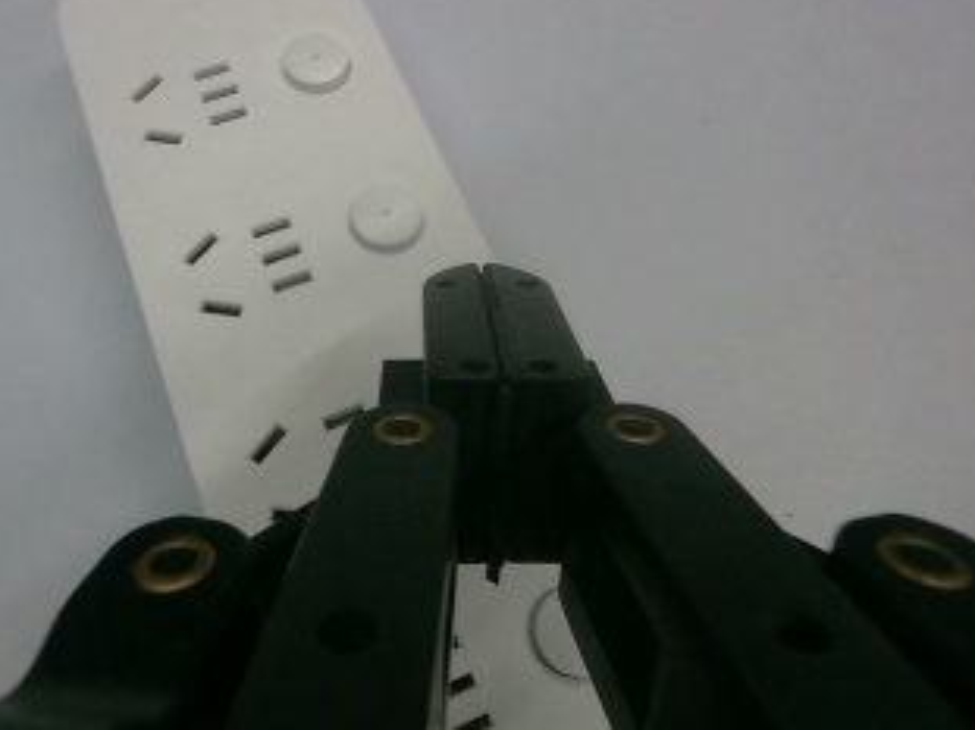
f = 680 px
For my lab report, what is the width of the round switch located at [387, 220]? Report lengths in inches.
0.6 inches.
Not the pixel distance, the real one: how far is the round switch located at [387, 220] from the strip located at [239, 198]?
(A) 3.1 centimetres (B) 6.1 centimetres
A
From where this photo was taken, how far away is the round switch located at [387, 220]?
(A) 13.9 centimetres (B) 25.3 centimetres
A
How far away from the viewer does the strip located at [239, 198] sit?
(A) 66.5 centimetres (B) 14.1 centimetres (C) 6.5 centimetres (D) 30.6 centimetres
B
